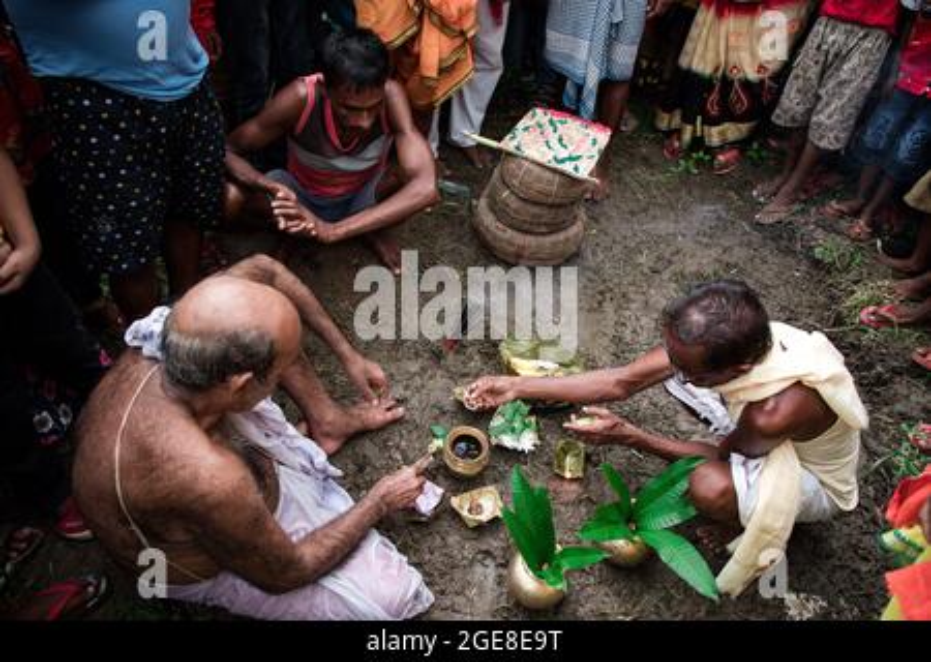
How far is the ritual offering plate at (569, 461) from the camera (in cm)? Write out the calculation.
Endpoints: (569, 437), (569, 480)
Real size: about 17.5 cm
Size in pixels = 480 - 437 = 43 px
Focal length: about 760 px
Distance from the camera = focal length * real size / size in pixels = 760 * 17.5 / 43 = 309.3 cm
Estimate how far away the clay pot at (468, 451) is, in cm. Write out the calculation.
Endpoints: (466, 425), (466, 478)
Real size: about 21.0 cm
Size in pixels = 478 - 425 = 53 px
Distance from the camera = focal length * real size / size in pixels = 760 * 21.0 / 53 = 301.1 cm
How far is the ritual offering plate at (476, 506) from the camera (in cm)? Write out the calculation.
Endpoints: (451, 508), (499, 491)
Real size: about 19.7 cm
Size in pixels = sqrt((499 - 451)^2 + (508 - 491)^2) = 51 px
Distance from the camera = focal length * real size / size in pixels = 760 * 19.7 / 51 = 293.6 cm
